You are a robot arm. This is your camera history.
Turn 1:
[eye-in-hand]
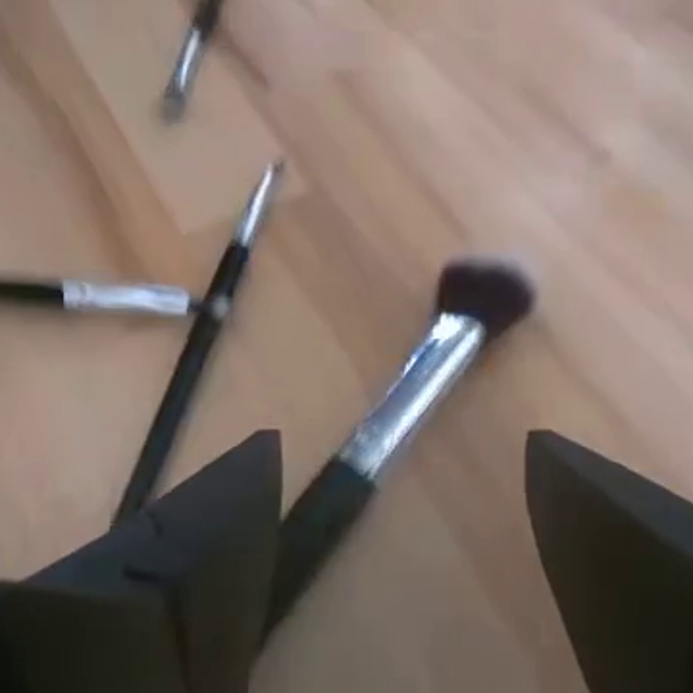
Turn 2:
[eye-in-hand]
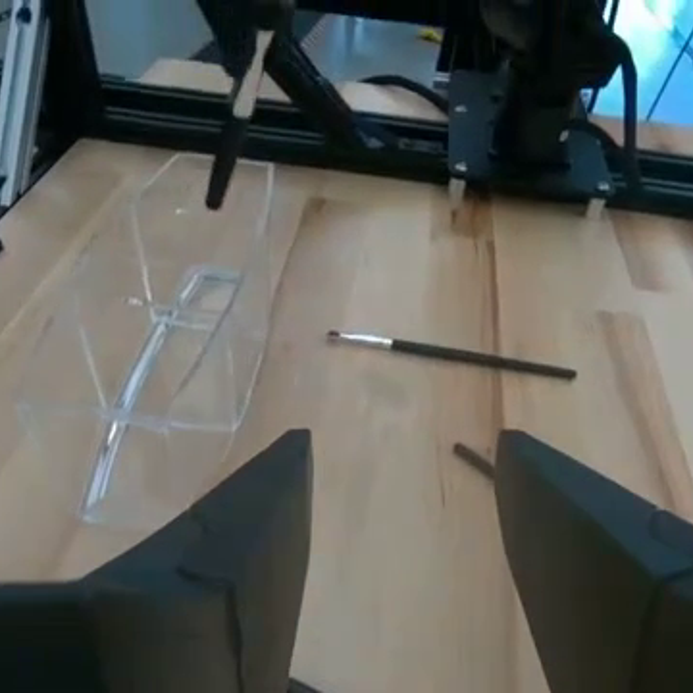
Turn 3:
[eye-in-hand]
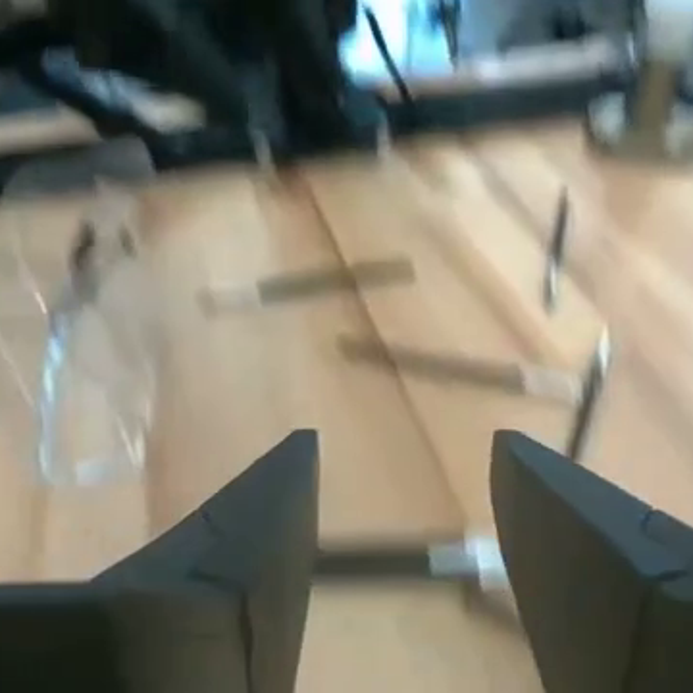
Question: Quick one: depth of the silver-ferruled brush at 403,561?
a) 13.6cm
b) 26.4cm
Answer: b)

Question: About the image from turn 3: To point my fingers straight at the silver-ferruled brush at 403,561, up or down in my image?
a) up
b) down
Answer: b)

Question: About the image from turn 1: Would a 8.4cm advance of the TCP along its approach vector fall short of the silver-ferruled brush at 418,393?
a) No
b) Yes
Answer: a)

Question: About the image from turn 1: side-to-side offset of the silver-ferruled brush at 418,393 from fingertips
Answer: Right: 0.5cm.

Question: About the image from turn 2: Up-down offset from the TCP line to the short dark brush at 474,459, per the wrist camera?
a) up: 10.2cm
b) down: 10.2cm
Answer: b)

